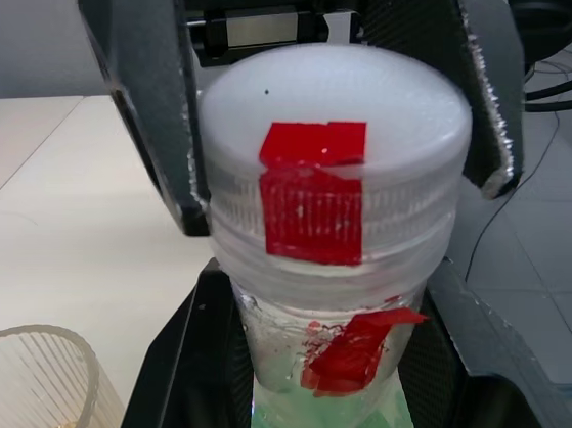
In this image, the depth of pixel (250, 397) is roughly 69 millimeters.
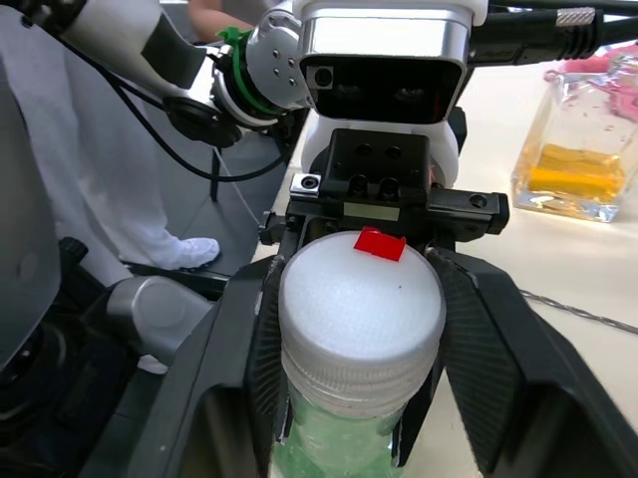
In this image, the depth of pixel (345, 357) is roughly 75 millimeters.
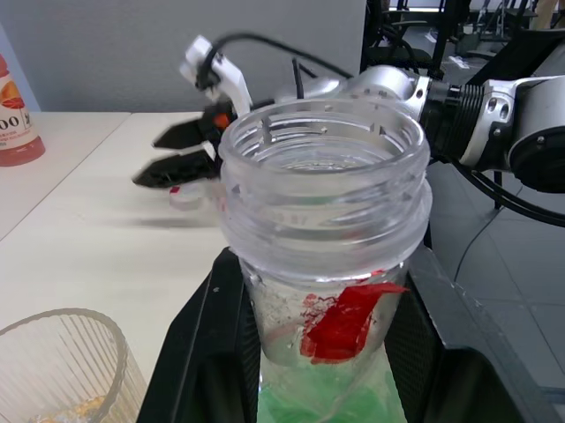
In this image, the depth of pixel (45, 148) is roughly 496 millimeters.
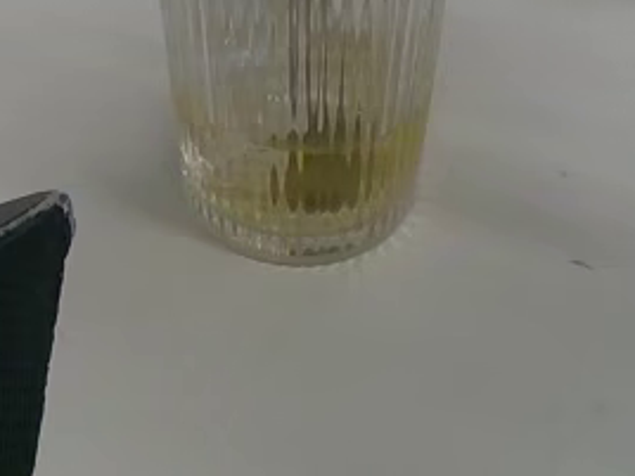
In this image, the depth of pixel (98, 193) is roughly 264 millimeters.
